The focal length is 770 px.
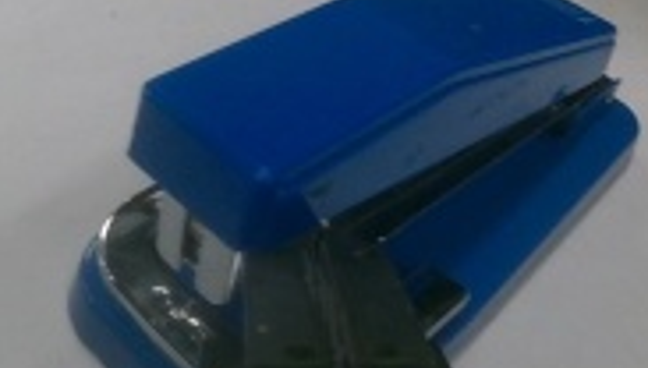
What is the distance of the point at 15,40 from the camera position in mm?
184

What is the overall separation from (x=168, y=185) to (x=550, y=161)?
107 mm

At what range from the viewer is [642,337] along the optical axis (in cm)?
15.7

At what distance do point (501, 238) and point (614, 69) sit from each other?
0.097 meters

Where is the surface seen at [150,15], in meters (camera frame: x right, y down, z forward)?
(-0.046, -0.044, 0.202)

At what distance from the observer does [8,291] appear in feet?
0.437

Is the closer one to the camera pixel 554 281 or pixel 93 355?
pixel 93 355

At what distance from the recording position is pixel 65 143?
16.3cm

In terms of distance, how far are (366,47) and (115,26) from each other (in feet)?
0.384

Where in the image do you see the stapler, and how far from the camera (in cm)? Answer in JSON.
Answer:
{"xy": [370, 182], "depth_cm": 9.5}

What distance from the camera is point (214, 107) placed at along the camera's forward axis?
8.3 centimetres

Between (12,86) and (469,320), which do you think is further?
(12,86)

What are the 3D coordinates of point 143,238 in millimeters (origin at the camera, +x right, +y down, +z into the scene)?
(-30, 9, 125)

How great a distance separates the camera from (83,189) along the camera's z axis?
155mm

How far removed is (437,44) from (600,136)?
93mm

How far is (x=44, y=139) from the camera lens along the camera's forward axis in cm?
16.2

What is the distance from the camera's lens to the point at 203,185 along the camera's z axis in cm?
8.3

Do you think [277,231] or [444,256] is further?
[444,256]
